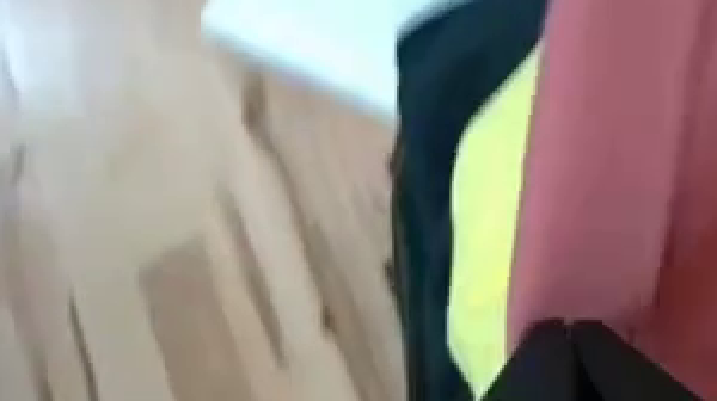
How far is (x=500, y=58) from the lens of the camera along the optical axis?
20.0cm

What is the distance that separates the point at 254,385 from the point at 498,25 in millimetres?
222

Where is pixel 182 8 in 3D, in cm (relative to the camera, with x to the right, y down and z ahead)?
(-8.5, -9.7, 41.8)

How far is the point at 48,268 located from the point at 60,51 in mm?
119

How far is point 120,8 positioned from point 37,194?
110 millimetres

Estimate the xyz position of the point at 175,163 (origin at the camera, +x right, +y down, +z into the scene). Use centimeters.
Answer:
(-8.7, -1.8, 40.6)

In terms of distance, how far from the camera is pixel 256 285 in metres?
0.37

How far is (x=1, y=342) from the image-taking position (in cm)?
45.5

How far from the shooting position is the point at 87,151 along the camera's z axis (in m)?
0.44

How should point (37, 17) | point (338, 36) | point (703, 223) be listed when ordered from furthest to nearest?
point (37, 17)
point (338, 36)
point (703, 223)

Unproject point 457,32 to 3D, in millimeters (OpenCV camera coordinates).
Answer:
(28, -46, 211)

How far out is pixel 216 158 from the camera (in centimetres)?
39.2

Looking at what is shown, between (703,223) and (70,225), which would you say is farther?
(70,225)

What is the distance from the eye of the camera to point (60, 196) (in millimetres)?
446

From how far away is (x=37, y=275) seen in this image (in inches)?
17.61

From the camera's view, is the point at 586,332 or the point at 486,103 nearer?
the point at 586,332

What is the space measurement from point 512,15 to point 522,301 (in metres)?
0.11

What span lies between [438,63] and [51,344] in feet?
1.00

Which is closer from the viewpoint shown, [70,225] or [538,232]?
[538,232]

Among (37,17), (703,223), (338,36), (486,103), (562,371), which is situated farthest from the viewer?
(37,17)

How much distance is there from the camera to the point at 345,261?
34.5cm

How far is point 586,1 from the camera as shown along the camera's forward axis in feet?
0.36

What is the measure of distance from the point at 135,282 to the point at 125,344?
1.22 inches
